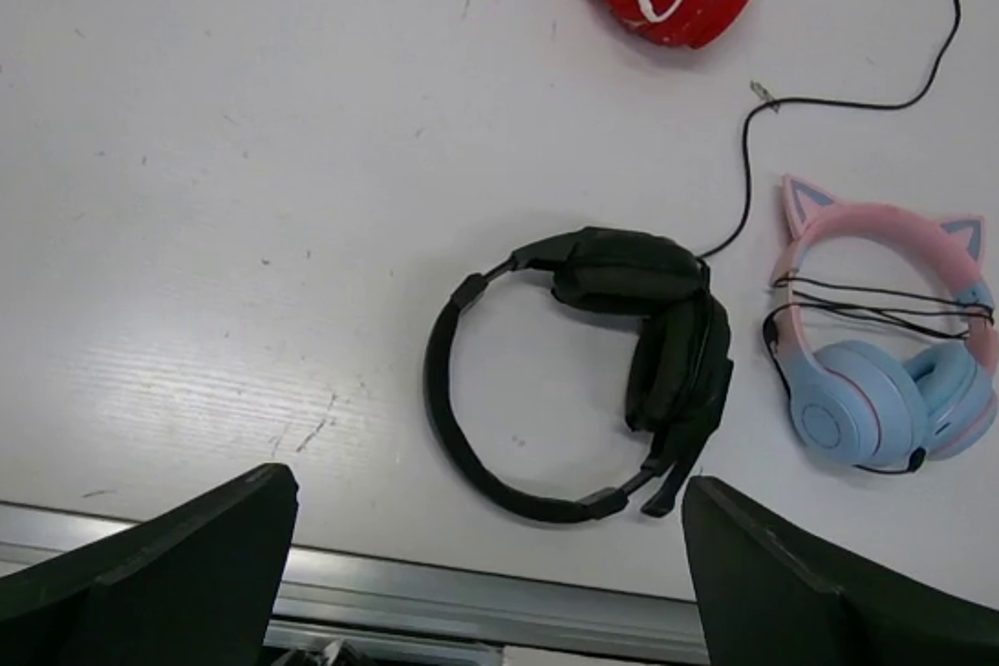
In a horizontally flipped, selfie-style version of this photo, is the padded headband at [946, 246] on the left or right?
left
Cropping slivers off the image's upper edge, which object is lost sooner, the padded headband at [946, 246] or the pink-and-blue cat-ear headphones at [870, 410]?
the padded headband
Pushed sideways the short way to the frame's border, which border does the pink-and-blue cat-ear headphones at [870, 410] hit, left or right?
right
